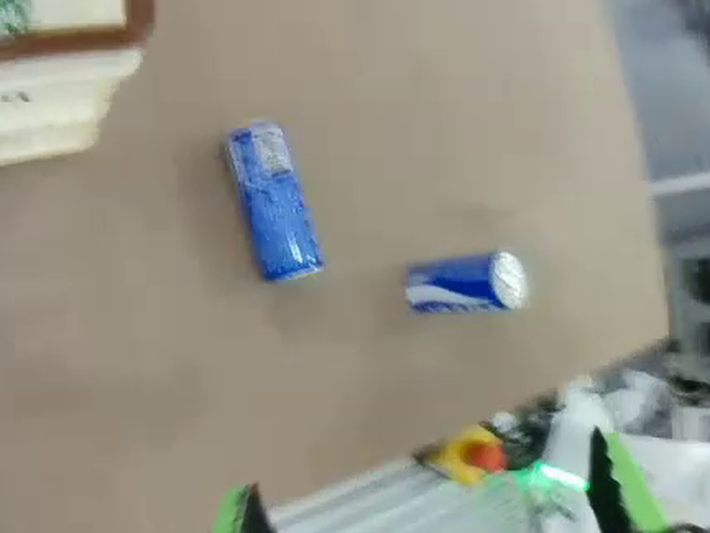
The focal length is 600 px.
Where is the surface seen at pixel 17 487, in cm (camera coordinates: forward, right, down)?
(39.4, -26.9, 16.7)

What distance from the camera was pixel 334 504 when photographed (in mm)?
690

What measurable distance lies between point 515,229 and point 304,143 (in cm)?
29.0

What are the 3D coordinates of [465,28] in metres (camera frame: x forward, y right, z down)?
(0.699, 0.135, -0.299)

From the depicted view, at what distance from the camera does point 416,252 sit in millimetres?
619

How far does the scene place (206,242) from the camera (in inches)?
19.74

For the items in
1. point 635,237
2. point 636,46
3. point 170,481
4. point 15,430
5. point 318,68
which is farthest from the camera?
point 636,46

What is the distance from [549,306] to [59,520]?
600 mm

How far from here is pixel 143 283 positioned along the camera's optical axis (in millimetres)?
469

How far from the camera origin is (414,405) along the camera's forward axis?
600 millimetres

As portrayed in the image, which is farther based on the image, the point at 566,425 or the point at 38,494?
the point at 566,425

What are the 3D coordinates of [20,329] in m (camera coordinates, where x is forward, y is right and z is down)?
(0.411, -0.260, 0.044)

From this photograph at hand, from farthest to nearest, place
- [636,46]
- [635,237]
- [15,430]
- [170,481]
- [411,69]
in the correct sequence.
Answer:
[636,46], [635,237], [411,69], [170,481], [15,430]

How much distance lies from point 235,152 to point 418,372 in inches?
11.36

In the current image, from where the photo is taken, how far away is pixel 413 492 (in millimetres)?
748

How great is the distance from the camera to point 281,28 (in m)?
0.56

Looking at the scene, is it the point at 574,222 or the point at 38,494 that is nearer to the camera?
the point at 38,494

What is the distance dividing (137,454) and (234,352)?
0.398 ft

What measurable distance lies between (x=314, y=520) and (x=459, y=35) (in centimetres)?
61.8

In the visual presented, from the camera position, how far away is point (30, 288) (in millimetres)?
419

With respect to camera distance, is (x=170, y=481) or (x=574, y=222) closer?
(x=170, y=481)

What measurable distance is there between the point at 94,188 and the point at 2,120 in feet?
0.42

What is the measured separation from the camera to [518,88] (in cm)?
73.7
